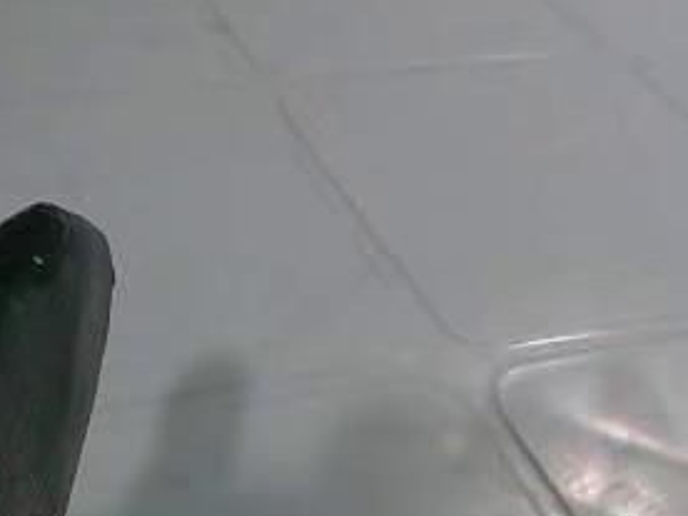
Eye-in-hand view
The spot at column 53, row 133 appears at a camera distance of 24.7 centimeters.
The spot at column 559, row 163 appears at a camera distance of 25.6 centimeters.
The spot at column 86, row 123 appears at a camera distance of 25.1 centimeters.
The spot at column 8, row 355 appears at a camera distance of 7.5 centimeters.
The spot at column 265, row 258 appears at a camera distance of 22.0 centimeters.
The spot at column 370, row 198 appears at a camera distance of 23.9 centimeters.
